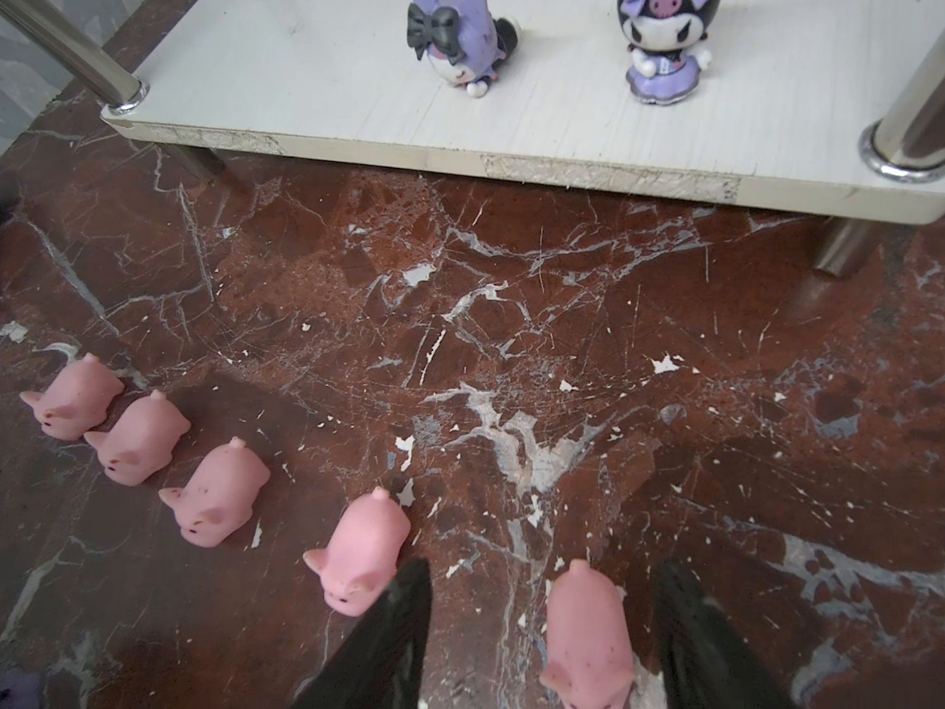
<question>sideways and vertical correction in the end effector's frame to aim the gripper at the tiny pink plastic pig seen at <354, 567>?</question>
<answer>7.4 cm left / 7.3 cm down</answer>
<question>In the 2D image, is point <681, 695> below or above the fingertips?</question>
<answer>below</answer>
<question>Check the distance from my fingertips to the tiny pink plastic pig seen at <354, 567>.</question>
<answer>11.9 cm</answer>
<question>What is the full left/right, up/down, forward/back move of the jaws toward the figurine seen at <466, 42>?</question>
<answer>2.9 cm left / 11.3 cm up / 17.0 cm forward</answer>
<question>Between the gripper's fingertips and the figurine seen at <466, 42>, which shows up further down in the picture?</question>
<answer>the gripper's fingertips</answer>
